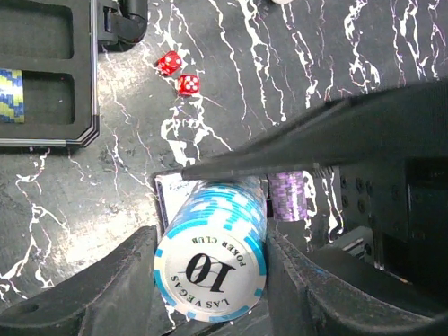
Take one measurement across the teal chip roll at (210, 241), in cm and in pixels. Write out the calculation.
Physical size: about 5.3 cm
Edges: (210, 184), (210, 322)
Size in the image = 322 - 184 = 138 px
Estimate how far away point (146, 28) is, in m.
0.376
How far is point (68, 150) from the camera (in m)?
0.361
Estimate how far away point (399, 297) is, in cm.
13.1
